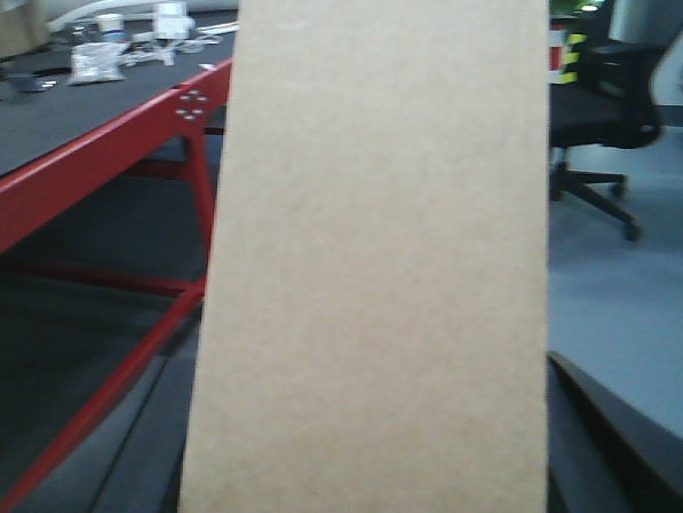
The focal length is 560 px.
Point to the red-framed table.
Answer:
(85, 166)

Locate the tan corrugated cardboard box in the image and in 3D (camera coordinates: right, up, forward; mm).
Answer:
(371, 269), at (4, -2, 82)

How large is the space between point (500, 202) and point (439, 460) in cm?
3.8

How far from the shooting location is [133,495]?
7.3cm

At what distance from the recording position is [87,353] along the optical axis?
63.33 inches

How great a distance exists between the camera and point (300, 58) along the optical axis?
0.290 feet

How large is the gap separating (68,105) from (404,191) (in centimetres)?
110.1

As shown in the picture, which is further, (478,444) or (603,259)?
(603,259)

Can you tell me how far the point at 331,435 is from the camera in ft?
0.259

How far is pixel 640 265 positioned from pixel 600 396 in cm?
224.6

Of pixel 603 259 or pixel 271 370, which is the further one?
pixel 603 259

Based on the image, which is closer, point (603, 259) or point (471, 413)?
point (471, 413)

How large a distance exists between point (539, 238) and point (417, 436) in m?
0.033

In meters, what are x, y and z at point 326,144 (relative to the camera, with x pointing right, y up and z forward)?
(-0.002, 0.017, 0.086)

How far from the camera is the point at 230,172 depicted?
0.086 meters

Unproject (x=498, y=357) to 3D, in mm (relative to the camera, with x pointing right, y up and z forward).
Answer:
(22, -14, 80)

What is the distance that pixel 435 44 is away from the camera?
8.8 centimetres

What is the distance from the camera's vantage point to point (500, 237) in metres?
0.083

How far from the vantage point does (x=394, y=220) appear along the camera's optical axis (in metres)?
0.083
